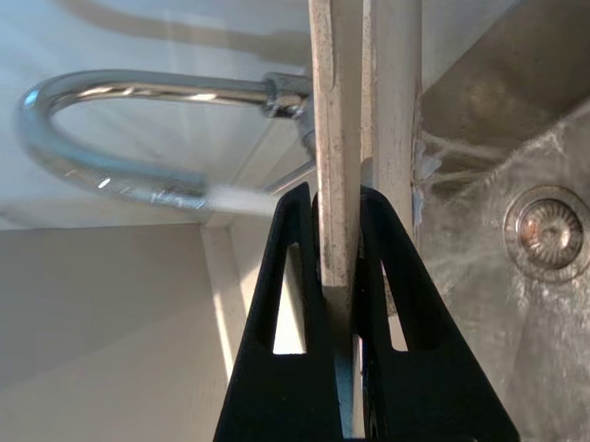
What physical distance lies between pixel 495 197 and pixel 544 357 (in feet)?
0.716

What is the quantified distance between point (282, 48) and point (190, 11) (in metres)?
0.108

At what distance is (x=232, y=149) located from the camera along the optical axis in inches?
27.35

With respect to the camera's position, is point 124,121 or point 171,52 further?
point 124,121

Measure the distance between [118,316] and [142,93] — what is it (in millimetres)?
493

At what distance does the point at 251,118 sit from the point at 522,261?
411mm

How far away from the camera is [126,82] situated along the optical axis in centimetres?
38.5

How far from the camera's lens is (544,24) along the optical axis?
44.1 cm

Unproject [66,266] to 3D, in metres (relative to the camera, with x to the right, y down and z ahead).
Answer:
(-0.356, 0.070, 0.773)

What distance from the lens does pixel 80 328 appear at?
2.459ft

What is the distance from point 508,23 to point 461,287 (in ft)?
1.375

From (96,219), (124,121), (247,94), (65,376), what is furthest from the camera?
(96,219)

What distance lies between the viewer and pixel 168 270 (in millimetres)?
856

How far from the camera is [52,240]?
77.7cm

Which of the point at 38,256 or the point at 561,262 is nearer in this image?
the point at 561,262

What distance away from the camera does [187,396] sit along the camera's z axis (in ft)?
2.554

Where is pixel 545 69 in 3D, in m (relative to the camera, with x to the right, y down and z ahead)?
(0.250, -0.151, 0.501)

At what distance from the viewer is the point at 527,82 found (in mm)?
516

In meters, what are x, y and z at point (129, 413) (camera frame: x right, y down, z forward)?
(-0.244, 0.283, 0.733)

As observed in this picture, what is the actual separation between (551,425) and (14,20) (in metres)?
0.749

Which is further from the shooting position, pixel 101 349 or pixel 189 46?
pixel 101 349

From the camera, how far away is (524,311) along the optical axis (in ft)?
2.228

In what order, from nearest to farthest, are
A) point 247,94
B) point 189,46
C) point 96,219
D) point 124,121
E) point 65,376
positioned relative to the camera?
point 247,94 → point 189,46 → point 124,121 → point 65,376 → point 96,219
